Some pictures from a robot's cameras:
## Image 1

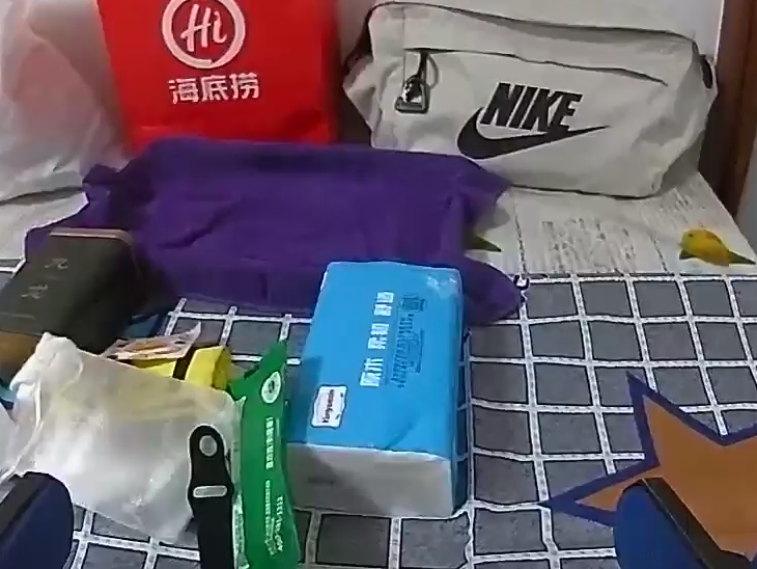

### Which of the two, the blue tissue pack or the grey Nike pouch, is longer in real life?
grey Nike pouch

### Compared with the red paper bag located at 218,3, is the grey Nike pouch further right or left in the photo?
right

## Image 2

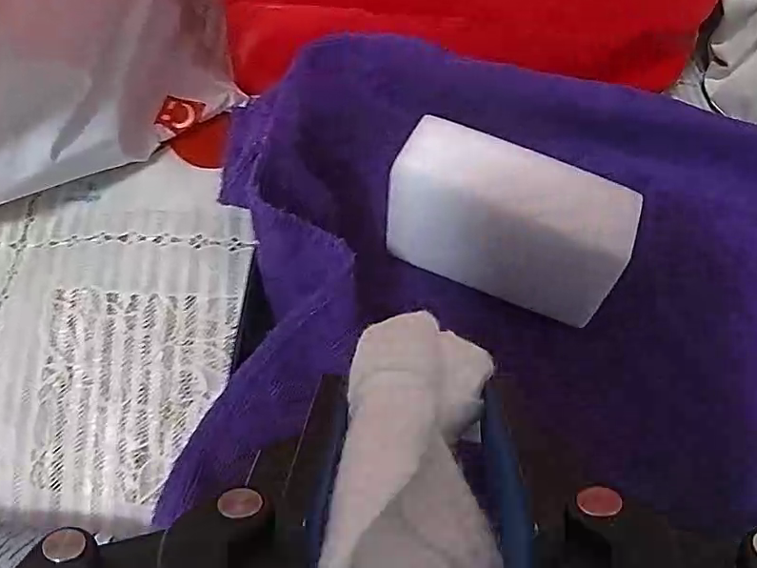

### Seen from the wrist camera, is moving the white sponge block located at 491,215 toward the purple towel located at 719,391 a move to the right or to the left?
right

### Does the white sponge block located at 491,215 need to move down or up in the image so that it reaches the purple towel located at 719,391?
down

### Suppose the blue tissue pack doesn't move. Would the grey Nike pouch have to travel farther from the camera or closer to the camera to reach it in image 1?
closer

